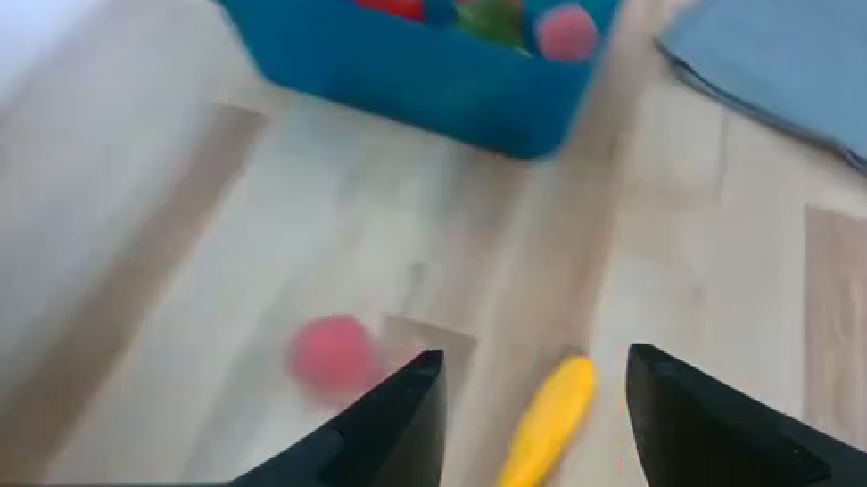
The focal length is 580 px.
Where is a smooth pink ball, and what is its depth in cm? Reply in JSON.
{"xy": [334, 361], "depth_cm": 20.3}
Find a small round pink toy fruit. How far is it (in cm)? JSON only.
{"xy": [564, 27], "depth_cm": 29.0}
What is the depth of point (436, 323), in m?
0.24
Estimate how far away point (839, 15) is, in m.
0.35
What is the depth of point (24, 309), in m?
0.23
